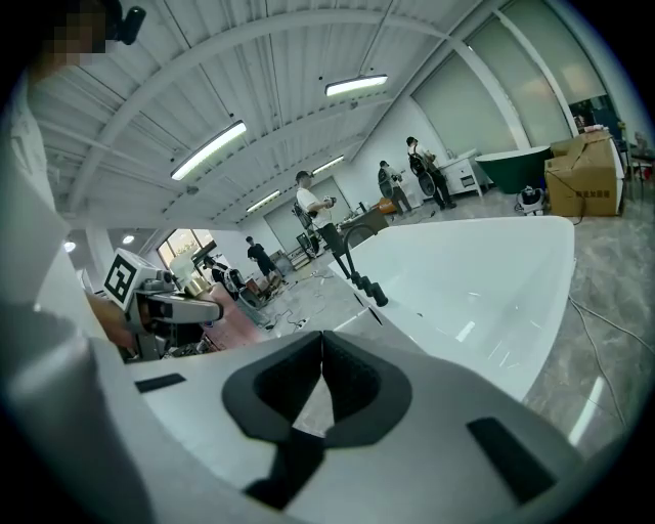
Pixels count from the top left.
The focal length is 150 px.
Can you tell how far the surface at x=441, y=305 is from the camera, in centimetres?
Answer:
I'd estimate 87.6 cm.
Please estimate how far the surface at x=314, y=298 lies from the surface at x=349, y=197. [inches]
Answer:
Close to 149.1 in.
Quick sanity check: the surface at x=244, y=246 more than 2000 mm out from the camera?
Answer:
yes
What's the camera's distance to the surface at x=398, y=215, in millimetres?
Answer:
Roughly 3917 mm from the viewpoint.
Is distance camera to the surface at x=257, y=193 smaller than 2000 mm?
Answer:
no
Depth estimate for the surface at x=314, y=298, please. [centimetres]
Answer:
Close to 241.4 cm.
